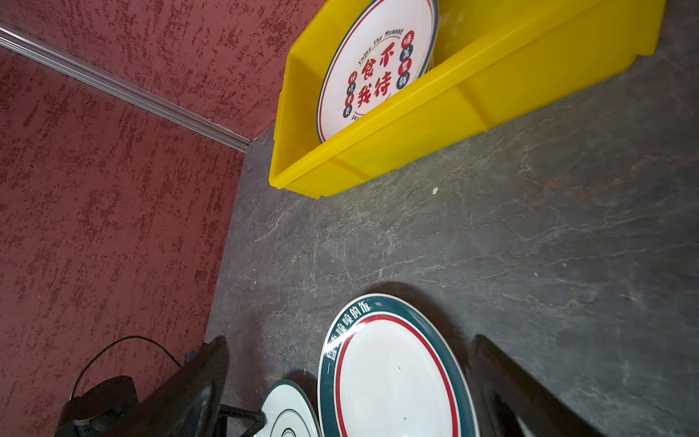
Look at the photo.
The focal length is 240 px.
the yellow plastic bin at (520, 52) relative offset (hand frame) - 109 mm to the right, then 104 mm up, then 117 mm forward.
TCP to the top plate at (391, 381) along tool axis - 85 mm.
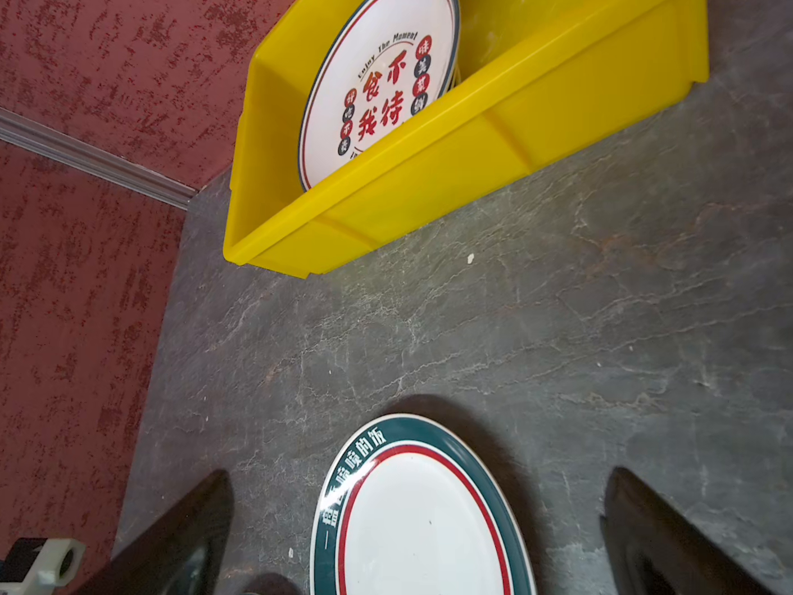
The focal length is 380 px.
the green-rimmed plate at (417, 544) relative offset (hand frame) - 2 mm to the right, then 170 mm down, then 89 mm forward.
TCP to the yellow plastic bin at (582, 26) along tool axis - 123 mm.
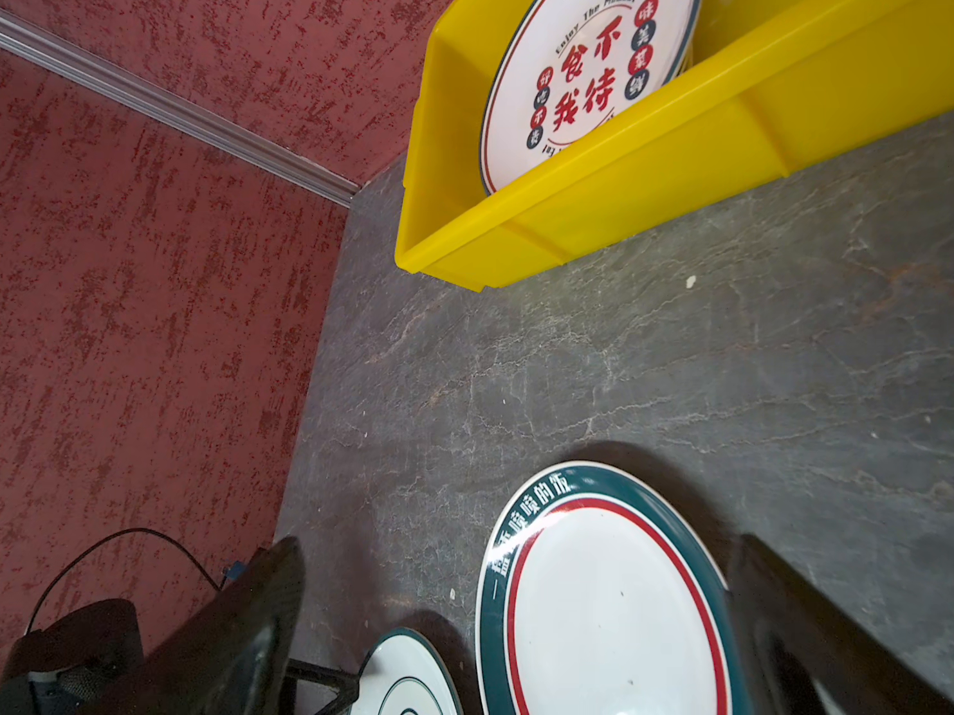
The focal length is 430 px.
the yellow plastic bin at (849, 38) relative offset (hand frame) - 117 mm to the right, then 103 mm up, then 114 mm forward.
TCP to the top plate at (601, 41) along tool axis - 297 mm.
